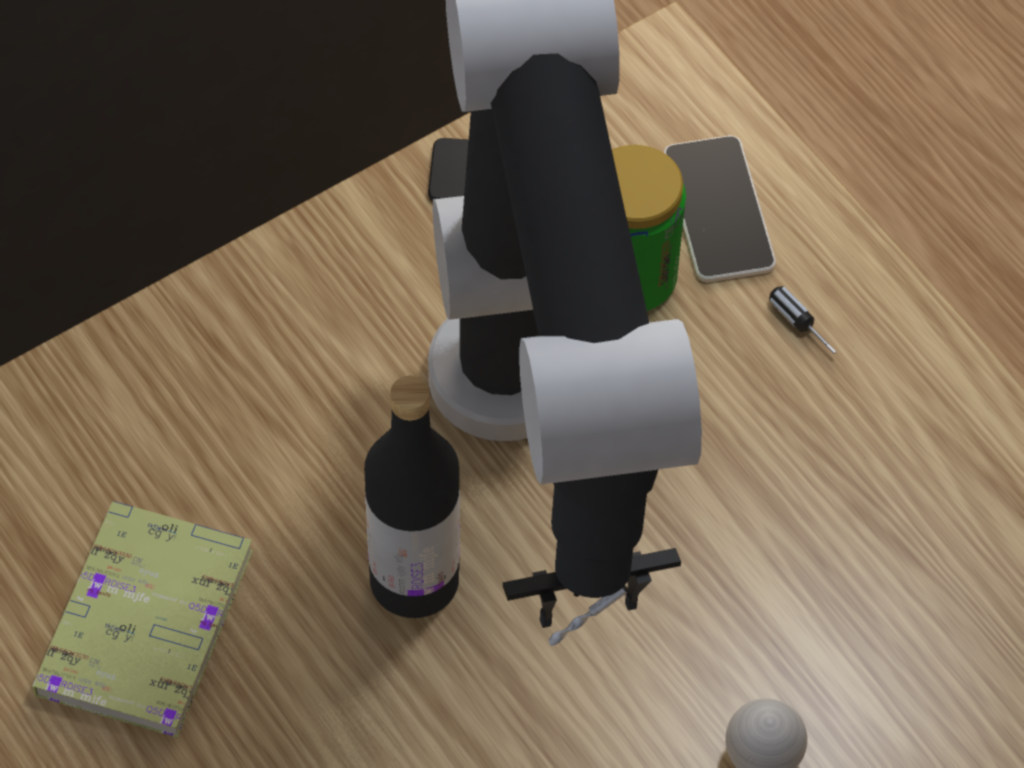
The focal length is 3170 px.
[request] Find the real distance, not the image one, between the ball located at x=766, y=735 and the phone located at x=721, y=210. Give it in metres. No need to be exact. Leave out the unit.
[reply] 0.6
[request] Looking at this photo, what's the depth of the ball located at x=766, y=735? Give it in metres. No need to be exact. Leave out the unit.
[reply] 2.5
[request] what is distance of the screwdriver located at x=794, y=312 to the camera
Give it in metres. No need to be exact. Leave out the unit.
[reply] 2.8
[request] Tell which is farther away: point x=539, y=411 or the phone located at x=721, y=210.
[reply] phone located at x=721, y=210
[request] Can you tell if point x=665, y=326 is more than 5 meters away from the camera? Return a boolean.
[reply] false
